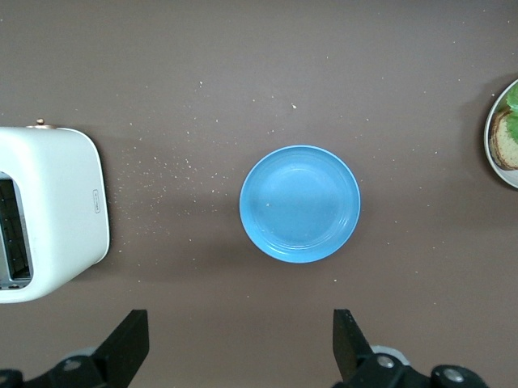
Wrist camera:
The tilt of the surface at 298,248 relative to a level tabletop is 24 deg.
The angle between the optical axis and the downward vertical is 10 deg.
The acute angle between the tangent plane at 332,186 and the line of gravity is 80 deg.
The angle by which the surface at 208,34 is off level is 0 deg.
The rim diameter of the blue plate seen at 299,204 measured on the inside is 18.5 centimeters.
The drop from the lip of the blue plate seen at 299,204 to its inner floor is 1.7 centimeters.
